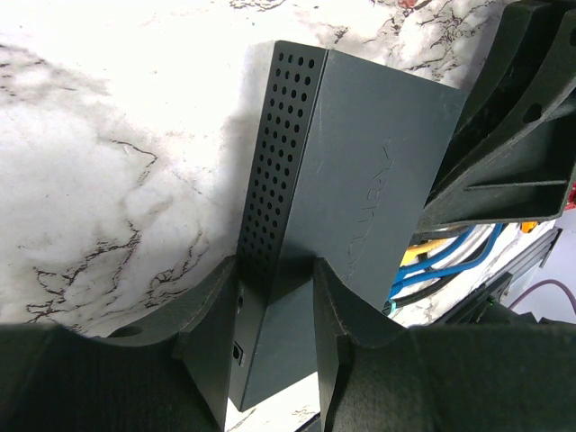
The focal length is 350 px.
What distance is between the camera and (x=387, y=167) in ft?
0.493

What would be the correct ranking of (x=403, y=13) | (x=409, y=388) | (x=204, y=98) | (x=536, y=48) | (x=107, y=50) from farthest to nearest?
1. (x=536, y=48)
2. (x=403, y=13)
3. (x=204, y=98)
4. (x=107, y=50)
5. (x=409, y=388)

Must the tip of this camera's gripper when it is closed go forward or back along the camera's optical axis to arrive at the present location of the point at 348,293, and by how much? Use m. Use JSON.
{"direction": "back", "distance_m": 0.047}

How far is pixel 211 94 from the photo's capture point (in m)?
0.112

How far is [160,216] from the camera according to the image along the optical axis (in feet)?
0.395

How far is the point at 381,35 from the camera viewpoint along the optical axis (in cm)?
14.8

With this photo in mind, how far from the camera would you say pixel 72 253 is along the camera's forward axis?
4.20 inches

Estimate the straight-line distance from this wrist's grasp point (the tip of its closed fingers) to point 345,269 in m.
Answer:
0.037

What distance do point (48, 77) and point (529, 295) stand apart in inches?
33.99

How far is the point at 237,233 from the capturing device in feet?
0.480

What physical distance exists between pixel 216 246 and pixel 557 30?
0.193m

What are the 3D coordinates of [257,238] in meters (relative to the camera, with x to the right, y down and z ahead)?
(-0.013, 0.007, 0.137)

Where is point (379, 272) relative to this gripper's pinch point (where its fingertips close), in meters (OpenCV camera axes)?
(0.054, 0.009, 0.041)

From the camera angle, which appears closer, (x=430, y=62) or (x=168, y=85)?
(x=168, y=85)

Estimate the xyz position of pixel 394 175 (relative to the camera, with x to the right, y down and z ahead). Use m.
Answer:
(0.046, -0.020, 0.156)

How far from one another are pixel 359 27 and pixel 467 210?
120 mm

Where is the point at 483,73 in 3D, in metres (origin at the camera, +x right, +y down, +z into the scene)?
(0.106, -0.081, 0.192)

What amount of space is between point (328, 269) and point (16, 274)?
9.6 cm

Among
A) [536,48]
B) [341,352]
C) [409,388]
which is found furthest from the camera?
[536,48]

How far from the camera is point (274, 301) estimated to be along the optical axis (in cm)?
14.2

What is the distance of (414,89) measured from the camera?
138mm

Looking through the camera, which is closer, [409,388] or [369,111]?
[409,388]

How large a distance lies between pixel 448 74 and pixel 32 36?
0.624ft

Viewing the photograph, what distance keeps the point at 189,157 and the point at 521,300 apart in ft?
2.696

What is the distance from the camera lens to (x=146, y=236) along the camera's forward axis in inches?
4.72

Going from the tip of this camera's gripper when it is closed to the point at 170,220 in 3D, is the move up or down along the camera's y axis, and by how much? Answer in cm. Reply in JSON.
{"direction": "up", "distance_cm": 1.9}
